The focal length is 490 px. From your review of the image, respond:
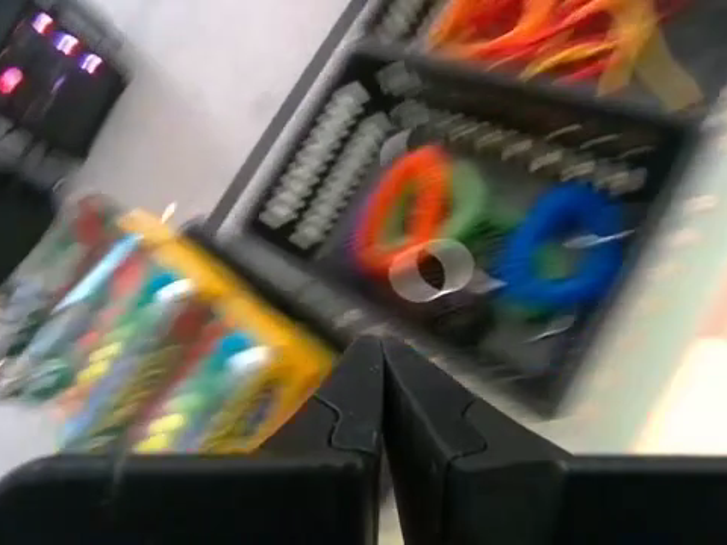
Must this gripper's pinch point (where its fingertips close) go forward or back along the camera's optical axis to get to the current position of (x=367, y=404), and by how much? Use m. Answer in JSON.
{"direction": "back", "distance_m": 0.037}

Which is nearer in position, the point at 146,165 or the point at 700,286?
the point at 700,286

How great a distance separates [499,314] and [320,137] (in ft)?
0.387

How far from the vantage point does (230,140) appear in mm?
1792

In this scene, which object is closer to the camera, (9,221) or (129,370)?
(129,370)

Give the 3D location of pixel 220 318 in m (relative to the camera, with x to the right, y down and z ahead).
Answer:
(-0.048, 0.015, 0.161)

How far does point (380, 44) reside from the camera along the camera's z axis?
0.226 m

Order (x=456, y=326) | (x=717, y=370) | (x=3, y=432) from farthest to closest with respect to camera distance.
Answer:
(x=3, y=432)
(x=717, y=370)
(x=456, y=326)

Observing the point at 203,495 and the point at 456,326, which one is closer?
the point at 203,495

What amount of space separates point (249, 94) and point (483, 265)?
5.995 ft

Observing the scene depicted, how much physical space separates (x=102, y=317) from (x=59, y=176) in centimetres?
242.3

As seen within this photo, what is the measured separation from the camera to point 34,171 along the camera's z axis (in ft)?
7.027

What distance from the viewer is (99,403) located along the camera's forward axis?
156 millimetres

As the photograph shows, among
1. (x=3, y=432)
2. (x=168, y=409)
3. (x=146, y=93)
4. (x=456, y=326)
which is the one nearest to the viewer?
(x=168, y=409)

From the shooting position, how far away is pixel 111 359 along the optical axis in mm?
160

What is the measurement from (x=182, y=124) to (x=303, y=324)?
6.459ft

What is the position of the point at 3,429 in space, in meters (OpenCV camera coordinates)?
(-1.378, 0.601, 1.778)

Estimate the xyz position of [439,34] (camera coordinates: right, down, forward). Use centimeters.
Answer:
(4.1, -12.8, 26.5)

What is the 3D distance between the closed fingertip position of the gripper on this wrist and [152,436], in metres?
0.089

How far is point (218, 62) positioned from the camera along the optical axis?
1.971 metres

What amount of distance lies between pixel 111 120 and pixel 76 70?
0.237 metres

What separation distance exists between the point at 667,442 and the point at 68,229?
1.143ft

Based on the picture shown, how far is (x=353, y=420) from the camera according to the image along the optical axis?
0.067 metres

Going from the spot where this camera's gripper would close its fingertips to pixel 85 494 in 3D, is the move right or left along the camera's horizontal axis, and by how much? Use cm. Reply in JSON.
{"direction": "left", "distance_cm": 2.4}

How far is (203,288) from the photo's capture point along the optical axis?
0.537ft

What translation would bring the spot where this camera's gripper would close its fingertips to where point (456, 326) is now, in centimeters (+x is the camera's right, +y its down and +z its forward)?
(3.6, 0.3, 10.6)

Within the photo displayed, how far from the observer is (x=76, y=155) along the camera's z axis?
211.3 centimetres
